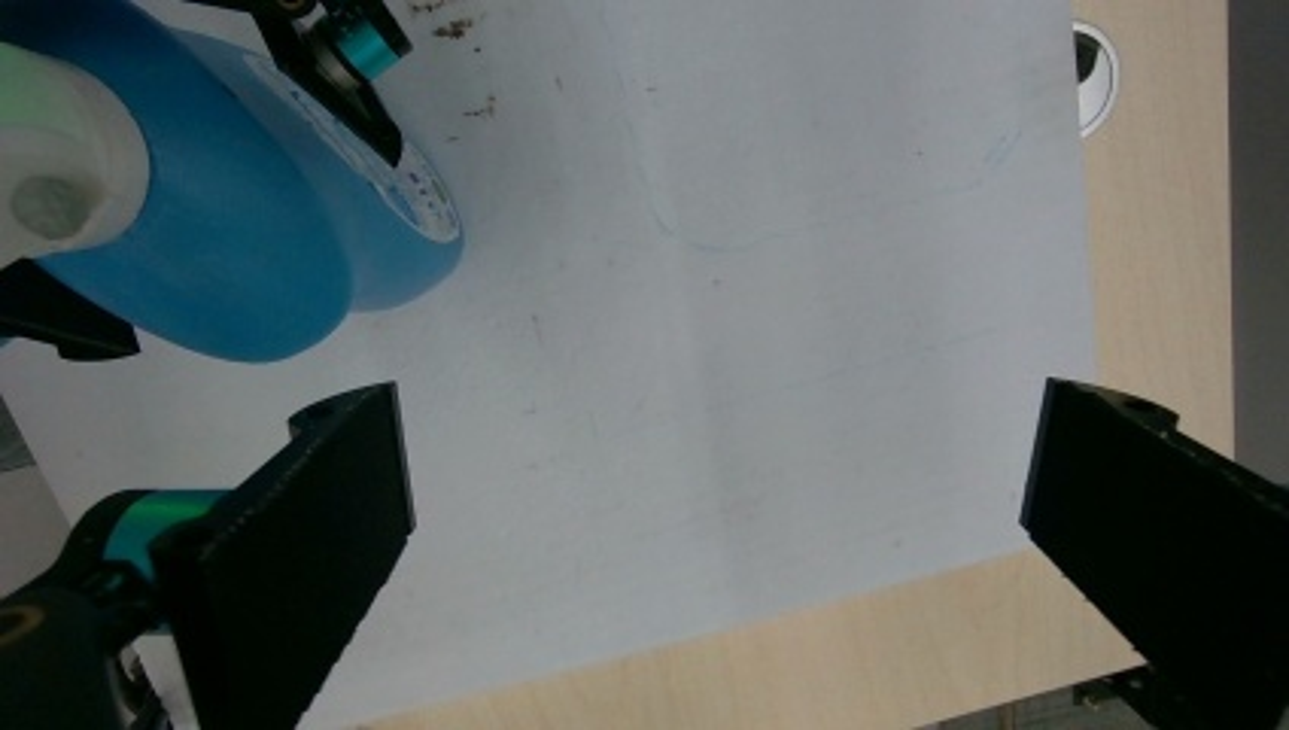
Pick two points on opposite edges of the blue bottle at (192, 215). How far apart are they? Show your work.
Actual size ~ 6.7 cm
Edges: (145, 326), (260, 58)
Apparent size = sqrt((260 - 145)**2 + (326 - 58)**2) = 292 px
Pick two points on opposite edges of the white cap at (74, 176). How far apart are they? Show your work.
Actual size ~ 2.9 cm
Edges: (74, 68), (74, 247)
Apparent size = 247 - 68 = 179 px
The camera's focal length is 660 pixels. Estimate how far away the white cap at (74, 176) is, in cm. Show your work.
Distance from the camera = focal length * actual size / apparent size = 660 * 2.9 / 179 = 10.7 cm
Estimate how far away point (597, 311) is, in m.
0.305
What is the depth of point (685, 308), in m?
0.308
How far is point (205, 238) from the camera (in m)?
0.127
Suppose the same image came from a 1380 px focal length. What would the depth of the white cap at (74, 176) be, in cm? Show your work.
Distance from the camera = focal length * actual size / apparent size = 1380 * 2.9 / 179 = 22.4 cm
